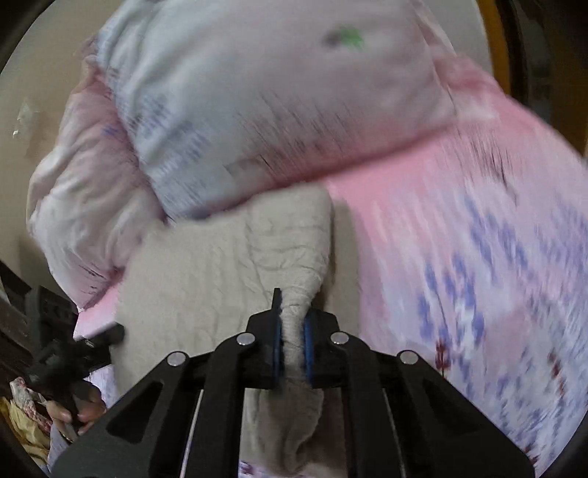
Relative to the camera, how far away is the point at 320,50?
0.13m

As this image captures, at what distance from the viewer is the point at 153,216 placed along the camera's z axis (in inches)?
11.68

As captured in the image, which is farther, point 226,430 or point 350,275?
point 350,275

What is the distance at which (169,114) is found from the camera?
179 millimetres

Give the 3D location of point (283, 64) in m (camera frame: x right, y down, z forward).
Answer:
(-0.008, -0.143, 0.144)

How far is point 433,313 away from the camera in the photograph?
11.5 centimetres

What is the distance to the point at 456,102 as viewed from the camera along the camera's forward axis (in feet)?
0.63

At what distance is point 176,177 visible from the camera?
23.1 cm

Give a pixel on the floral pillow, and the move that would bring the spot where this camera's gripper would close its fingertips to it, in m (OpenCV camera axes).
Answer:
(257, 103), offset (-0.031, -0.154, 0.038)

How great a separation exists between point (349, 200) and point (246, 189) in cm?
10.9

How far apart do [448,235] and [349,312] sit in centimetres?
9.0

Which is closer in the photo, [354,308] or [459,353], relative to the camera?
[459,353]

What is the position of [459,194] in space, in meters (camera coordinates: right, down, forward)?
(0.137, -0.038, 0.147)

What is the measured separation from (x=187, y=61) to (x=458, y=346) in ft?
0.99

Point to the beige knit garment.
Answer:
(228,272)

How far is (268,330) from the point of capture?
0.290 ft

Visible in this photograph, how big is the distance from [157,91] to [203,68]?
64 mm

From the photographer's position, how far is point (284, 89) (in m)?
0.16

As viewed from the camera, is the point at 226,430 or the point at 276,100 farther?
the point at 276,100
